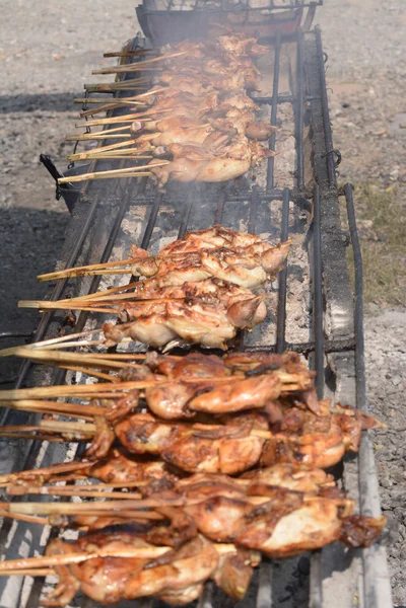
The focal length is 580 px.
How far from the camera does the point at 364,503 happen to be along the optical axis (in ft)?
9.48

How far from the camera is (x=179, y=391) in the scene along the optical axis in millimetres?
2920

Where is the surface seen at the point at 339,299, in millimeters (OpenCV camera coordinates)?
(952, -32, 4012)

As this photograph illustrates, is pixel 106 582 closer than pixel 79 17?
Yes

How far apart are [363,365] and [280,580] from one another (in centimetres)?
137

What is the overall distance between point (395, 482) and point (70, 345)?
2948 mm

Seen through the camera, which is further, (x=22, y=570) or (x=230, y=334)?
(x=230, y=334)

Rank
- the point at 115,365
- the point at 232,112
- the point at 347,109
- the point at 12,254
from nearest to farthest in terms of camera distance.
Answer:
the point at 115,365 → the point at 232,112 → the point at 12,254 → the point at 347,109

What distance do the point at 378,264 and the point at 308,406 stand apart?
4.29 m

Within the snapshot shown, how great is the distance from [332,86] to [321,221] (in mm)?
7022

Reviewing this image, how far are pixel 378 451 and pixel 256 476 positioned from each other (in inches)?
99.5

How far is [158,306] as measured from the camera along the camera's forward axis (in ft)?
11.9

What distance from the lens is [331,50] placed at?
11703 mm

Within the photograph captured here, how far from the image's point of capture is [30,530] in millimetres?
3121

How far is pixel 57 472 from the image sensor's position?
2.88 meters

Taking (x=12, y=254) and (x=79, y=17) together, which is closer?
(x=12, y=254)

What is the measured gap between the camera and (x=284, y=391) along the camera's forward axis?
3031 mm

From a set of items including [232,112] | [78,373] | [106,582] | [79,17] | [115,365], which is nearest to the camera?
[106,582]

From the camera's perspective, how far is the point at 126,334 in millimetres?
3613

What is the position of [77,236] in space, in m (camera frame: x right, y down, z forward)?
(-1.05, -0.57, 4.82)

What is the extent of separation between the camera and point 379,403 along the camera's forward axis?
5.27 metres

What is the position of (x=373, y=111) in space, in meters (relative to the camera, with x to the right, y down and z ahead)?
(2.90, -3.28, 9.81)

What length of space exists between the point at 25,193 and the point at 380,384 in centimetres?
616
